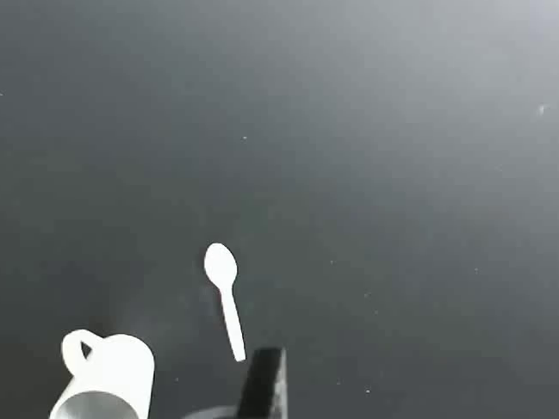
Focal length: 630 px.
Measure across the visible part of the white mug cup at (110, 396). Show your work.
Physical size ≈ 7.6 cm
Endpoints: (64, 390), (149, 401)
Size in pixels = √((149 - 64)² + (401 - 390)²) = 86 px
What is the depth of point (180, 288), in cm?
67.8
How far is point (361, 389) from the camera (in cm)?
75.7
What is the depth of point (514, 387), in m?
0.785
